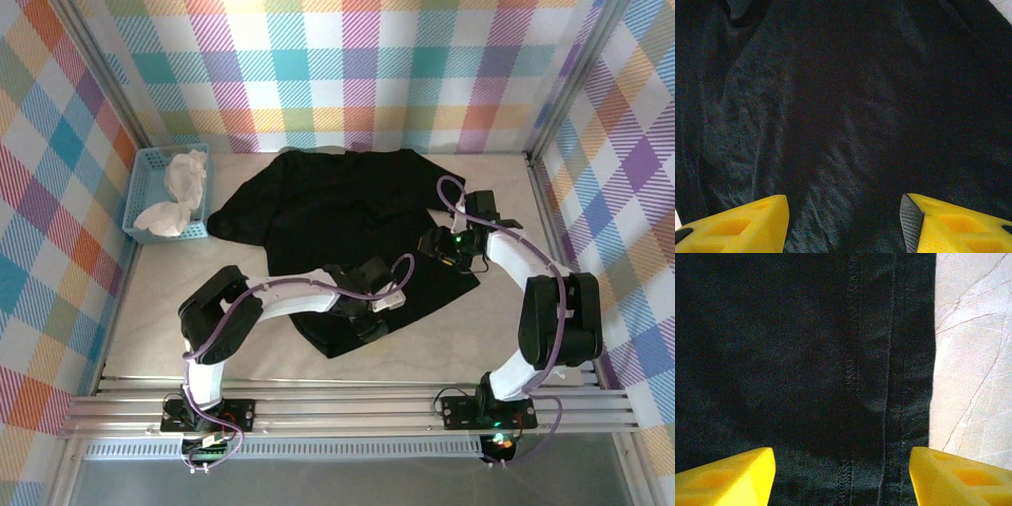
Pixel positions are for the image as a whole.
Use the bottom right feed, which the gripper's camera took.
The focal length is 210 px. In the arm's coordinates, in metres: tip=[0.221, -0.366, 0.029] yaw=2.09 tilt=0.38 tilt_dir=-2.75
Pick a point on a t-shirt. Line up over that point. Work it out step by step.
T-shirt: pixel (780, 348)
Going straight down, the gripper lands at: (841, 451)
Error right in the image ≈ -0.028 m
Error up in the image ≈ 0.049 m
Image right, in the arm's axes = (cos(yaw), sin(yaw)) = (cos(2.09), sin(2.09)) = (-0.496, 0.868)
Image up, in the arm's axes = (-sin(yaw), cos(yaw)) = (-0.868, -0.496)
Move = error right × image right + error up × image up = -0.028 × (-0.496, 0.868) + 0.049 × (-0.868, -0.496) = (-0.029, -0.049) m
Target = tip + move = (0.221, -0.366) + (-0.029, -0.049) = (0.192, -0.415) m
Length of the move = √((-0.029)² + (-0.049)²) = 0.057 m
Lined up to begin with (within 0.02 m)? 0.057 ≥ 0.02, so no
